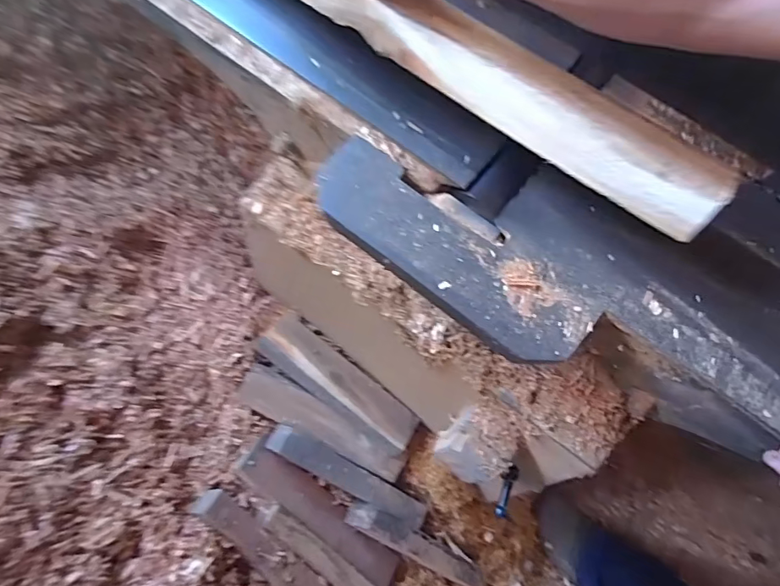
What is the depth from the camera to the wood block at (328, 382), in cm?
71.8
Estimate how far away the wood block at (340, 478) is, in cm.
74.1
